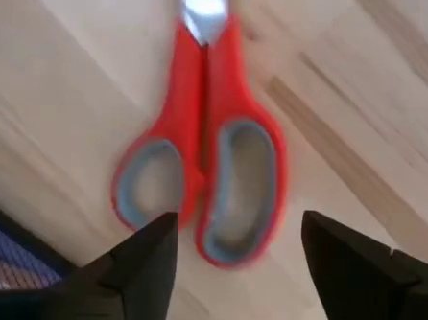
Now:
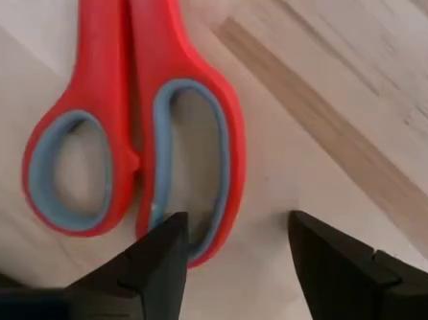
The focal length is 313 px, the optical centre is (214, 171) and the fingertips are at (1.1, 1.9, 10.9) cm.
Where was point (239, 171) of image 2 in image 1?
[280, 193]
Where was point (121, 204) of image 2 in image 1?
[187, 213]
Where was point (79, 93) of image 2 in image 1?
[164, 125]
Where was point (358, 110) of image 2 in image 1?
[371, 151]
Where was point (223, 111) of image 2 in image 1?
[272, 142]
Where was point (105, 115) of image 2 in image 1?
[181, 143]
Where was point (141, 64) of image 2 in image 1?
[209, 107]
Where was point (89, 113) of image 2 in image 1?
[169, 141]
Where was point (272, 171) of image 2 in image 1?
[303, 195]
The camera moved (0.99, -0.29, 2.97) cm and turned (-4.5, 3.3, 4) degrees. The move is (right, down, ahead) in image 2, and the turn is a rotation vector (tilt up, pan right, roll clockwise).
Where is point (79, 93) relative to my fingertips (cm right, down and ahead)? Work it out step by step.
Match in image 1: (164, 125)
Lens distortion: small
Corrected for the turn = (164, 125) rotated by (4.5, -3.3, -4) degrees = (140, 103)
Shift in x = 140 − 79 = 61 px
Pixels from centre = 140 − 214 = -74 px
Depth = (focal length × move right − pixels from centre × move ahead) ÷ shift = (313 × 0.99 − (-74) × 2.97) ÷ 61 = (309.87 − (-219.78)) ÷ 61 = 529.65 ÷ 61 = 8.7 cm
Right of the camera = (x − centre x) × depth ÷ focal length = (79 − 214) × 8.7 ÷ 313 = -3.8 cm
Down from the camera = (y − centre y) × depth ÷ focal length = (93 − 171) × 8.7 ÷ 313 = -2.2 cm
From the fingertips = (right, down, depth) − fingertips = (-3.8, -2.2, 8.7) − (1.1, 1.9, 10.9) = (-4.9, -4.1, -2.2) cm
Between the fingers? no
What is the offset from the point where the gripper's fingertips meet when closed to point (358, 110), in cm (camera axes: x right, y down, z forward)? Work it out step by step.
Match in image 1: (371, 151)
Lens distortion: small, but the parallax is too slight for a reliable depth
Estimated depth ≈ 9.7 cm
Right of the camera = (x − centre x) × depth ÷ focal length = (358 − 214) × 9.7 ÷ 313 = 4.5 cm
Down from the camera = (y − centre y) × depth ÷ focal length = (110 − 171) × 9.7 ÷ 313 = -1.9 cm
From the fingertips = (right, down, depth) − fingertips = (4.5, -1.9, 9.7) − (1.1, 1.9, 10.9) = (3.4, -3.8, -1.2) cm
Between the fingers? no
